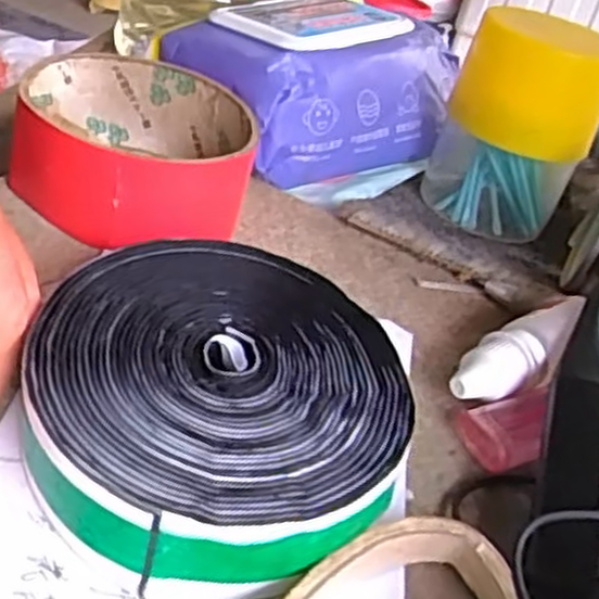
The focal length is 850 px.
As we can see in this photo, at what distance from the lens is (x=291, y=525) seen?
0.18 m

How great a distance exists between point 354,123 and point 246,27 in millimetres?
66

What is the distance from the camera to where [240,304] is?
0.763 ft

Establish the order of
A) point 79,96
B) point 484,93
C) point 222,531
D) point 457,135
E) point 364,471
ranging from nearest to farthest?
point 222,531 < point 364,471 < point 79,96 < point 484,93 < point 457,135

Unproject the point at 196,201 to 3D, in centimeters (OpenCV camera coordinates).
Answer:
(-3.4, -3.3, 27.7)

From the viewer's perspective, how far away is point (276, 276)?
0.809 feet

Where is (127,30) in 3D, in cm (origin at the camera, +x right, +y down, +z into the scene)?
(-9.2, -14.3, 43.6)

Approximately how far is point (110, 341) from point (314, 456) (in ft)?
0.19

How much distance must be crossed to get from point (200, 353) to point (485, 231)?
20.4 centimetres

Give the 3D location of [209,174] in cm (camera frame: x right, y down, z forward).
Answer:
(-2.9, -4.1, 27.3)

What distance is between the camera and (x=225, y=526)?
178 mm

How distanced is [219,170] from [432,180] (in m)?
0.15

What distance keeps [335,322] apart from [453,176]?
18.2 centimetres

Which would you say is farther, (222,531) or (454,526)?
(454,526)

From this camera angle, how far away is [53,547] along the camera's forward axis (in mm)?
193

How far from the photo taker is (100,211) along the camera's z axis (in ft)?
0.88

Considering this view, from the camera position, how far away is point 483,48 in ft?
1.16

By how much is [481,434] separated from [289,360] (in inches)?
2.47

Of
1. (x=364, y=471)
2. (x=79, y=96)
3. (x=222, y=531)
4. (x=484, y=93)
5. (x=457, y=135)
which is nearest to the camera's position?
(x=222, y=531)

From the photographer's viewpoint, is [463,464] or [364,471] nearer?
[364,471]

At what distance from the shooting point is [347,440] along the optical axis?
20.5cm

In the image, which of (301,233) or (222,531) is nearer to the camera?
(222,531)

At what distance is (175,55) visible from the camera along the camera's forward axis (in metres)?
0.36
